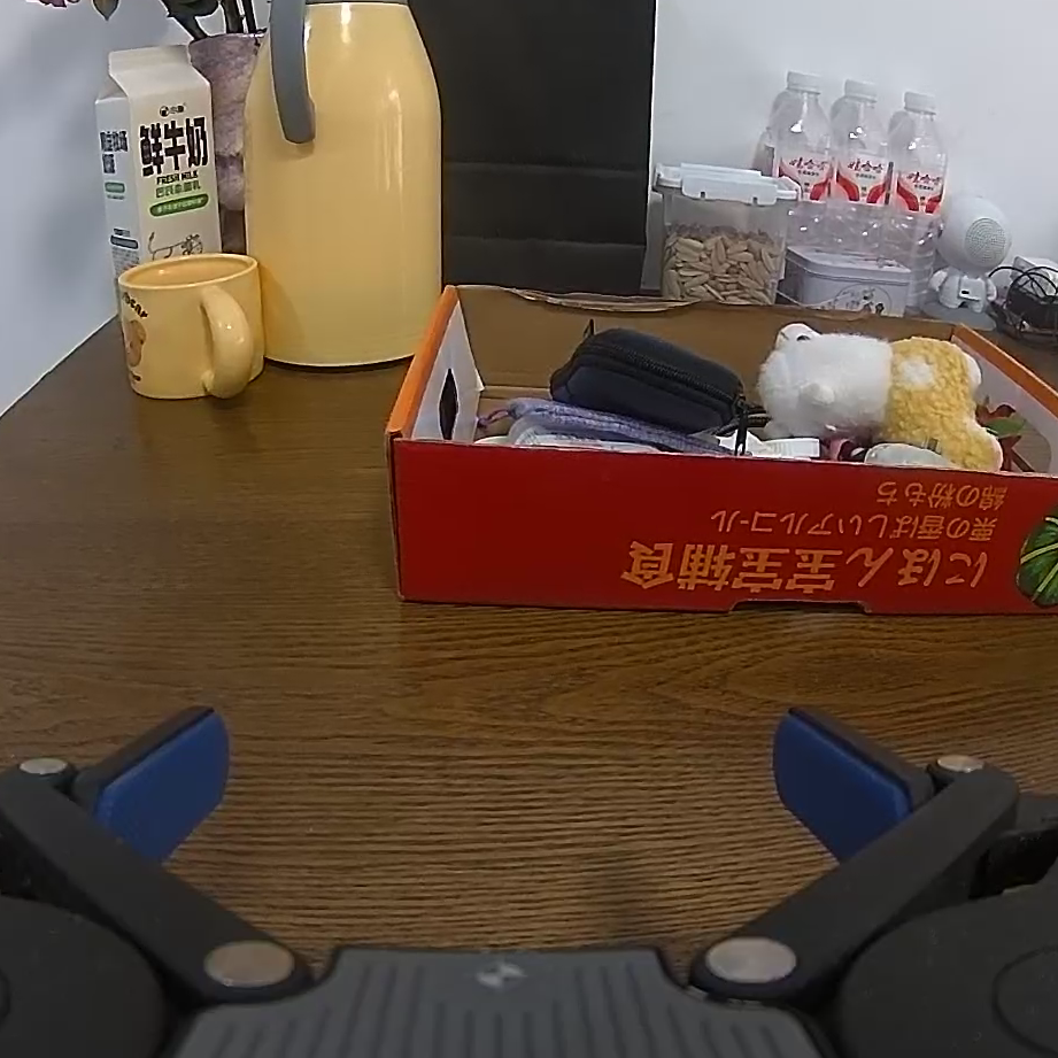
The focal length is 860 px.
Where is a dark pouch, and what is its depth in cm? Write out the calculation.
Pixel: (620, 369)
Endpoints: (569, 358), (745, 402)
Size in pixels = sqrt((745 - 569)^2 + (402 - 358)^2) = 181 px
Actual size ≈ 7.6 cm
Depth = focal length * actual size / size in pixels = 860 * 7.6 / 181 = 36.1 cm
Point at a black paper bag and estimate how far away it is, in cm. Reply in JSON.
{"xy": [538, 28], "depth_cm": 61.3}
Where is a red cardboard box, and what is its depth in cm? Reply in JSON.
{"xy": [493, 525], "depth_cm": 31.9}
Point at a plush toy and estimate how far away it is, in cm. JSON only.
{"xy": [908, 391], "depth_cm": 39.6}
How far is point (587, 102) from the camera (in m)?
0.638
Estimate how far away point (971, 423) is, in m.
0.383
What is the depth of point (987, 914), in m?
0.059
